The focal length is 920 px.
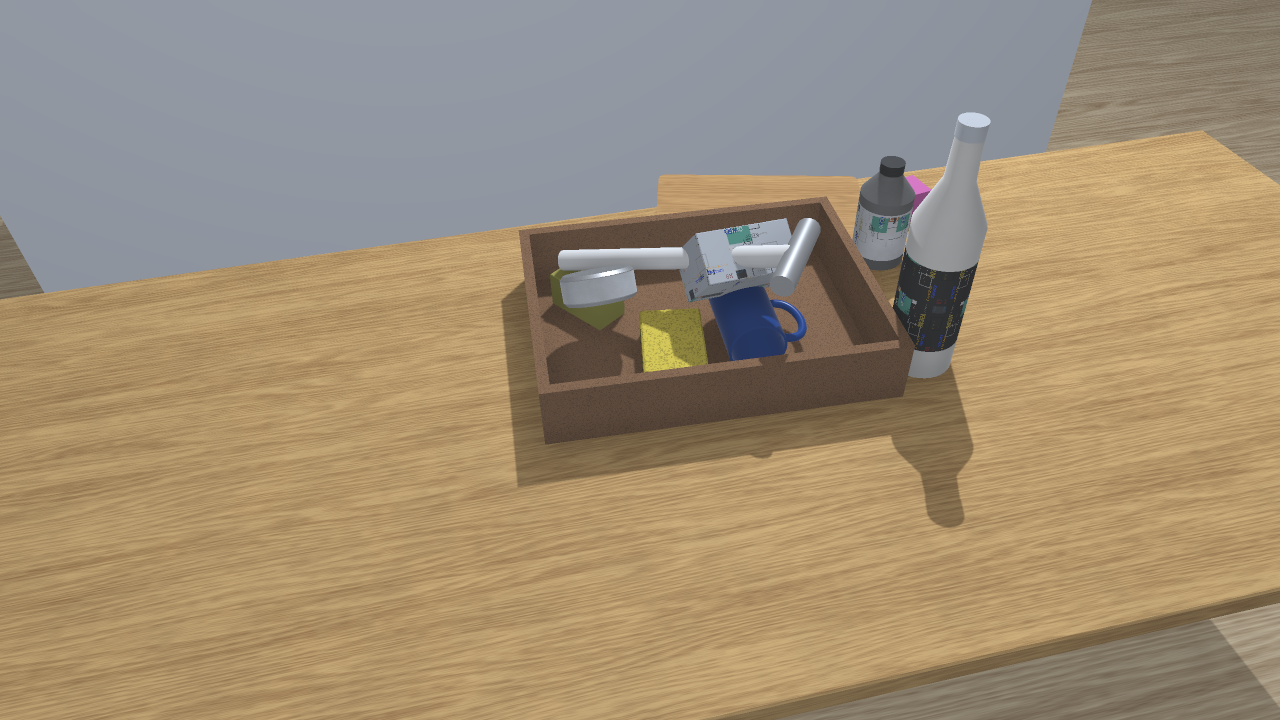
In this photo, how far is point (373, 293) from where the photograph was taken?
3.913 feet

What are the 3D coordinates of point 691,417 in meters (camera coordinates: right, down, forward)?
(0.056, 0.062, 0.996)

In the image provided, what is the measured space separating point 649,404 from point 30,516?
63.5 cm

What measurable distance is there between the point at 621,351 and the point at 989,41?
1059 millimetres

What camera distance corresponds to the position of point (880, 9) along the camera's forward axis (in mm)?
1600

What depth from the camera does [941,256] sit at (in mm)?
941

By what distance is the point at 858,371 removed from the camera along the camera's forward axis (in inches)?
39.04

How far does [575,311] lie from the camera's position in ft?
3.72

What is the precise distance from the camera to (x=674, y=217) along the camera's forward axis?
117.1 cm

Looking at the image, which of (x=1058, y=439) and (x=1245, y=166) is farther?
(x=1245, y=166)

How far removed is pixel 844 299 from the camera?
114.5cm

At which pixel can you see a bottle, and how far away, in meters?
(884,215), 1.149 meters

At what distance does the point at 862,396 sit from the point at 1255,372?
45.6cm

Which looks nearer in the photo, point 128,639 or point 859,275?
point 128,639

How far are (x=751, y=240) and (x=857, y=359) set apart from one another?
176 millimetres

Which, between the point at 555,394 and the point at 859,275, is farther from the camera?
the point at 859,275

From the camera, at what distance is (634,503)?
92.7 centimetres

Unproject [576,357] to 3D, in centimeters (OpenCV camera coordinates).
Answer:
(-7.5, -0.3, 108.5)
